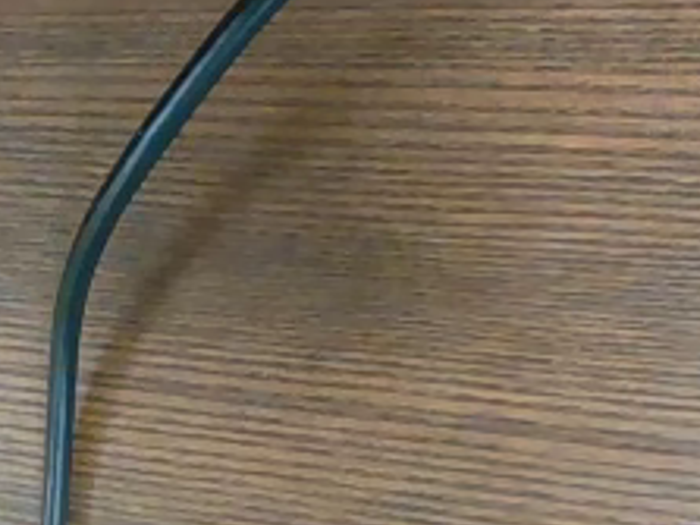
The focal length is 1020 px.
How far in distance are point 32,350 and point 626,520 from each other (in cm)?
10.2

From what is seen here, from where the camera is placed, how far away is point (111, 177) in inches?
6.68

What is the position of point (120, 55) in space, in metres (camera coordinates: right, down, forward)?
(-0.039, -0.035, 0.168)

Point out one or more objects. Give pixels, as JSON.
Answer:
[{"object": "cable", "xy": [73, 303]}]

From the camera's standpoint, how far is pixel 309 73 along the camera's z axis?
16.3 centimetres

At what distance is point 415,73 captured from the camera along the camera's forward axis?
0.16 metres

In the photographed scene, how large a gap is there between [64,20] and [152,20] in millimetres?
16

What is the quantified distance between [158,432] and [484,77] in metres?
0.08

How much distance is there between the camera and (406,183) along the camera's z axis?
16.2cm

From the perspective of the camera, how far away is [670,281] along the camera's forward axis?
6.14 inches

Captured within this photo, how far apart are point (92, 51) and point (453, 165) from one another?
6.3 cm

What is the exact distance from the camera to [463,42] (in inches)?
6.23

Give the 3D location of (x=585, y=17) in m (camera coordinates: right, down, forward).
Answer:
(0.034, -0.036, 0.155)

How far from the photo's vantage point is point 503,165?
15.9 centimetres

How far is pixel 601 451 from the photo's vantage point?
0.524ft
